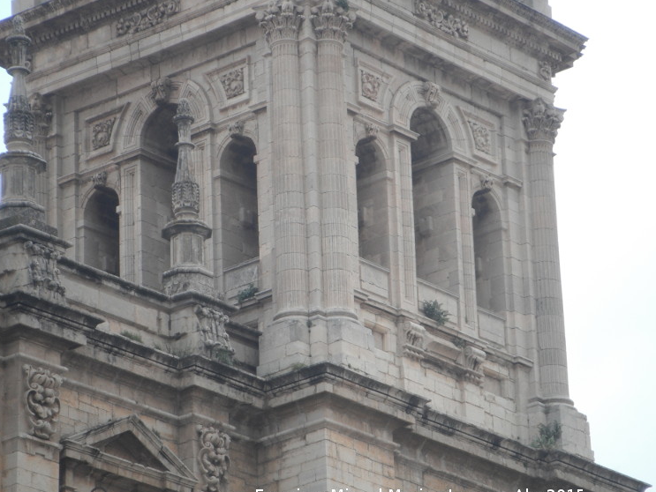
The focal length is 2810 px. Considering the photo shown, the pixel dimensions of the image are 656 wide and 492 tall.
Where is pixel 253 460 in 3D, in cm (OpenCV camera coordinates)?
(-133, 386, 5045)

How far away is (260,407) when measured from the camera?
165 feet

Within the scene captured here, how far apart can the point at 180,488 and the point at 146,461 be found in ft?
2.51

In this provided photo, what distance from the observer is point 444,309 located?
54.8 metres

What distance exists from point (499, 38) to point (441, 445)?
9.85 m

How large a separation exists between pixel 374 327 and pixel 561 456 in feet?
15.7

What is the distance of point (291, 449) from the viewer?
5007 cm

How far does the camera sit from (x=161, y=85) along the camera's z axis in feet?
183

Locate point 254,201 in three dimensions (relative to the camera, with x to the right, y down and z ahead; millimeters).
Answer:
(-1441, -877, 55251)

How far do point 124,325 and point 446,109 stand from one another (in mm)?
10365

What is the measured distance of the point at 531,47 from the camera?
58.6m

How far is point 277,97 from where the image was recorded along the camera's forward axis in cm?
5315

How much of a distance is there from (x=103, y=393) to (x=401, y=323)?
7.72m

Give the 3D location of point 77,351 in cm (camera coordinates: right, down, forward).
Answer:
(-421, 177, 4714)

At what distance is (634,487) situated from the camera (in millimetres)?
55874

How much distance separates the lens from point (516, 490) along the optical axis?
54.3 meters

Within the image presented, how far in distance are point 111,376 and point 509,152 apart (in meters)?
13.0

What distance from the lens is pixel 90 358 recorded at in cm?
4742
